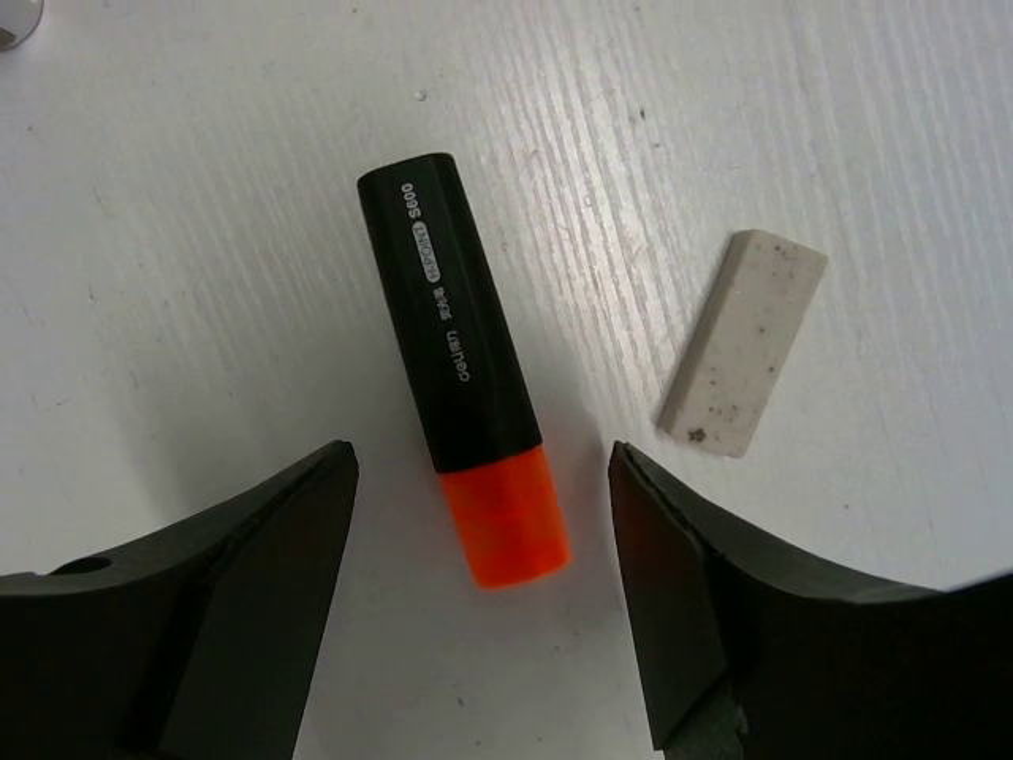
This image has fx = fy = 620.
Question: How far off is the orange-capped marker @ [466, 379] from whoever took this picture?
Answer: About 145 mm.

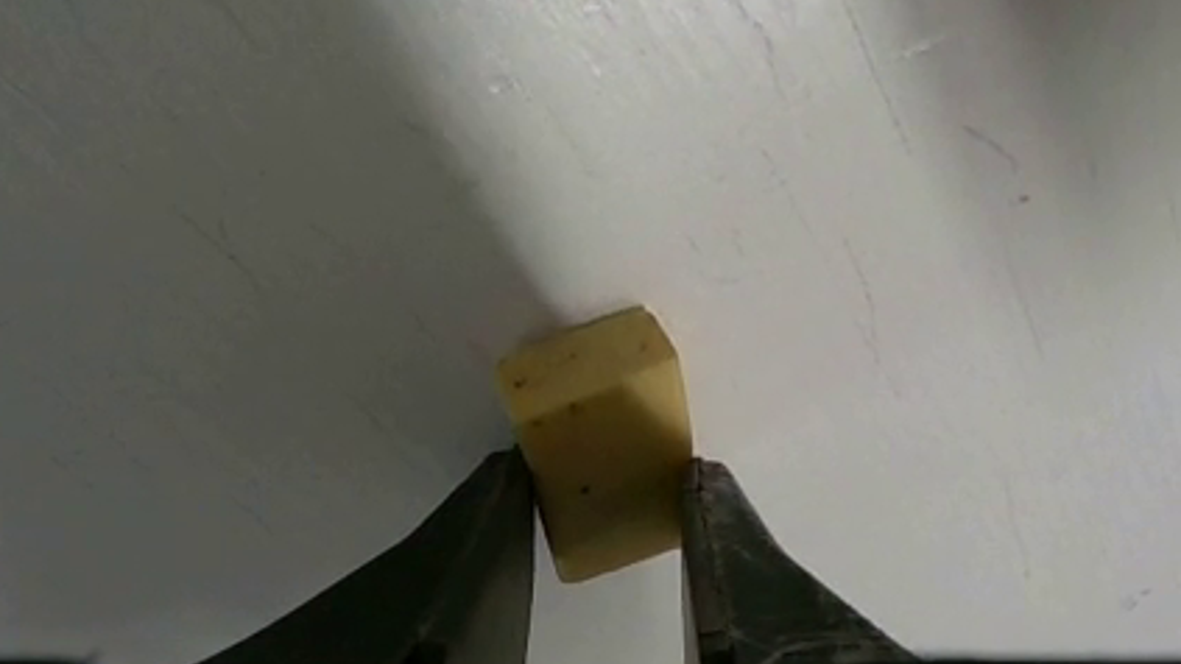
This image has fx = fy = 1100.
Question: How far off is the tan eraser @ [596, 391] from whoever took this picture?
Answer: About 132 mm.

